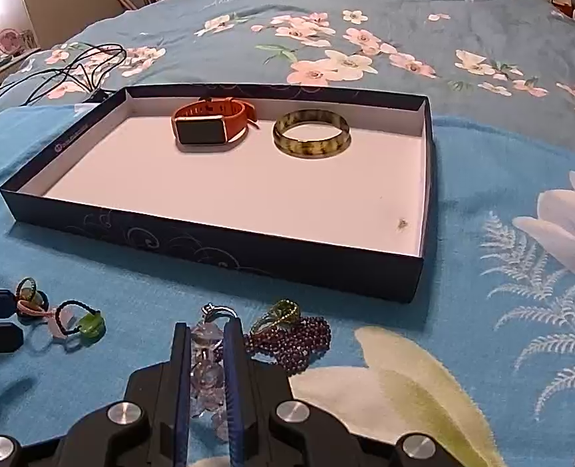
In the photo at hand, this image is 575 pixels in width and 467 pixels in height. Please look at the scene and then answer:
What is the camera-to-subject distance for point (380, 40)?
763 mm

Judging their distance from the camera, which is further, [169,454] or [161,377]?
[161,377]

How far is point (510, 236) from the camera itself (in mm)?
229

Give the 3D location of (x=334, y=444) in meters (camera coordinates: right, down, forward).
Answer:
(0.010, 0.037, 0.066)

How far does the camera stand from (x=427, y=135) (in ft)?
0.899

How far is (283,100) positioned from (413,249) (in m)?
0.187

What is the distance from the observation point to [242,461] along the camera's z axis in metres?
0.066

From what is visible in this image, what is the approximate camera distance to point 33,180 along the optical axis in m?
0.288

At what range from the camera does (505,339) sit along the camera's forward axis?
0.181 meters

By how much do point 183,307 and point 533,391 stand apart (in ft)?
0.601

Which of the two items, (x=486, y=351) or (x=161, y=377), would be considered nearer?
(x=161, y=377)

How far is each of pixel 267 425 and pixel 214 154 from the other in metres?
0.271

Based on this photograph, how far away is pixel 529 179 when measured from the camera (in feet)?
0.881

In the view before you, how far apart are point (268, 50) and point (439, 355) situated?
0.567 m

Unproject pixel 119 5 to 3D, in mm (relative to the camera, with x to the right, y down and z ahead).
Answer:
(-1161, -1718, 2515)

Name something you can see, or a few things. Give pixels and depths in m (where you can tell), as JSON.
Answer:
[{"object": "orange watch", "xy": [212, 123], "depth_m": 0.315}, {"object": "purple bead bracelet", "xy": [296, 340]}, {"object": "mottled bangle", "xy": [312, 133]}, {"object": "clear bead bracelet", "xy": [209, 373]}, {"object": "dark blue tray", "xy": [202, 240], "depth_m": 0.217}]

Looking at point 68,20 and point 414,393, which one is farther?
point 68,20

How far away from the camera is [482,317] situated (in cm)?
19.2
